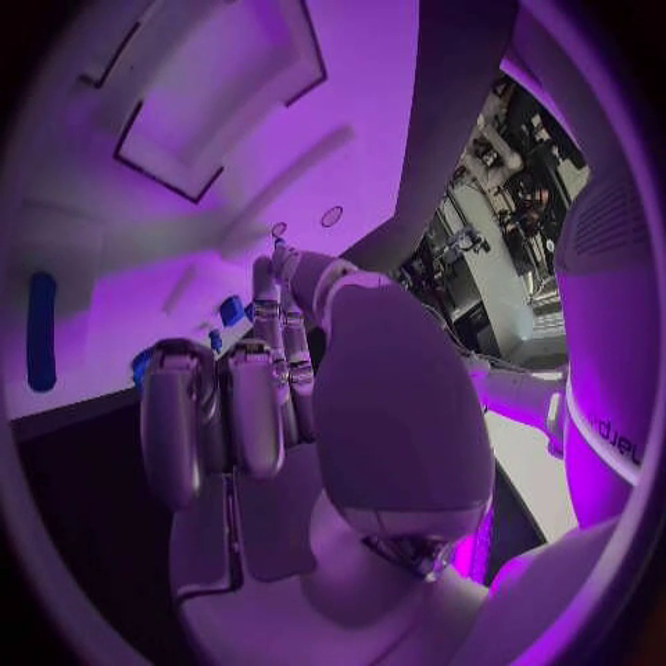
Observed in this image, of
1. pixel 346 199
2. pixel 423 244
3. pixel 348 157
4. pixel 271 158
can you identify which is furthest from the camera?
pixel 423 244

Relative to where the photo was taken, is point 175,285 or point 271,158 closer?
point 271,158

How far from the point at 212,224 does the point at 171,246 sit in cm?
2.7

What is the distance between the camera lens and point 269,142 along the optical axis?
0.070m

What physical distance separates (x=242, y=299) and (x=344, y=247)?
0.449 ft

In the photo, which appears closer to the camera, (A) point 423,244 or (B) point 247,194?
(B) point 247,194

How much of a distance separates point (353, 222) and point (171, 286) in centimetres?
17.6

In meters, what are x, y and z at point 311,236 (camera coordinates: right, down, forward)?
(-0.016, -0.069, 0.163)

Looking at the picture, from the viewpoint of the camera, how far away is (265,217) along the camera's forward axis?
111 millimetres

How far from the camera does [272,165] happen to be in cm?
8.3

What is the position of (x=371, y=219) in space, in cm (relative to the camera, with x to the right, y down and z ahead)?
(5.1, -10.6, 20.6)

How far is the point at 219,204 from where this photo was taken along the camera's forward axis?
3.33 inches

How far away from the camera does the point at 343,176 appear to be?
0.120 m

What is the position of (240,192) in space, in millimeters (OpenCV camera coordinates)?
(-49, -62, 86)

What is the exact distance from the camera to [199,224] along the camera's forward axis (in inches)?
3.35

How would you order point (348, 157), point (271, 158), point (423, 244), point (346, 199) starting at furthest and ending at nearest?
1. point (423, 244)
2. point (346, 199)
3. point (348, 157)
4. point (271, 158)

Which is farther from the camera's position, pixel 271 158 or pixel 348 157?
pixel 348 157

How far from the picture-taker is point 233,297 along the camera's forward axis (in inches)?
6.35

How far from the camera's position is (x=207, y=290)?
13.5 cm

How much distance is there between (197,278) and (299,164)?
9.6 centimetres

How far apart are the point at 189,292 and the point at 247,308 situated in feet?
0.246

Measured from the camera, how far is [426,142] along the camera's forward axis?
0.125 metres

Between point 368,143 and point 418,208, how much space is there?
0.206 metres
